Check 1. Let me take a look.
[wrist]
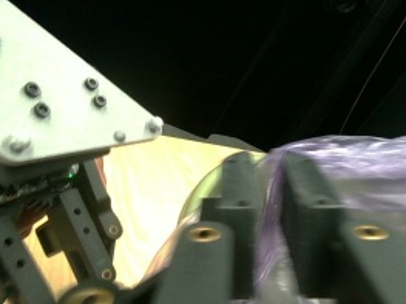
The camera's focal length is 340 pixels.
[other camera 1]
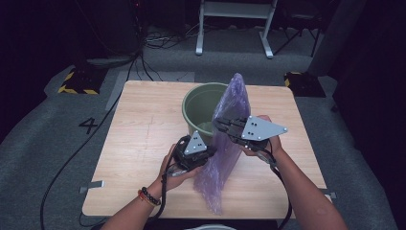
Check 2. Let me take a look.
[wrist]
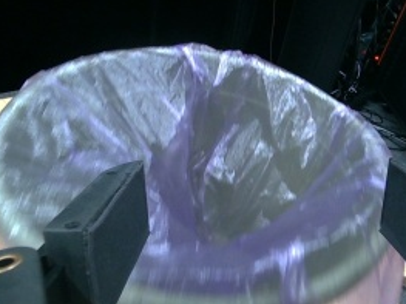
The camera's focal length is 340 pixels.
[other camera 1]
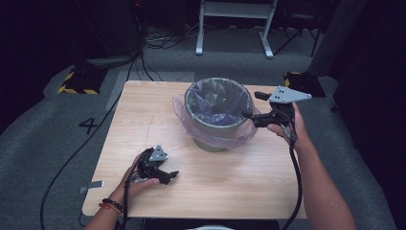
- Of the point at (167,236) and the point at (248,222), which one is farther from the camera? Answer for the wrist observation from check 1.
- the point at (167,236)
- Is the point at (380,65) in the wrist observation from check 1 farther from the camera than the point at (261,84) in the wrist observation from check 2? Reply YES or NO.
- YES
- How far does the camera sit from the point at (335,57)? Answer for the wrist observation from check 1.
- around 141 cm
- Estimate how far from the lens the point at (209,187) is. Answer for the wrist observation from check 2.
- around 27 cm
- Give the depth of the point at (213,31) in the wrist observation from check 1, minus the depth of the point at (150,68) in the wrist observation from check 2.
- 105 cm
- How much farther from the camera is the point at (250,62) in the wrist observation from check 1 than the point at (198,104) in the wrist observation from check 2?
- 114 cm
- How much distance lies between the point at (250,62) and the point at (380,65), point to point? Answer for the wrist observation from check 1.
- around 57 cm
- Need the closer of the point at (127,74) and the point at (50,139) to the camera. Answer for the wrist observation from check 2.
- the point at (50,139)
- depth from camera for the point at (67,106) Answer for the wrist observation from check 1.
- around 12 cm
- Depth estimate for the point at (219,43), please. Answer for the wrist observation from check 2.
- around 161 cm
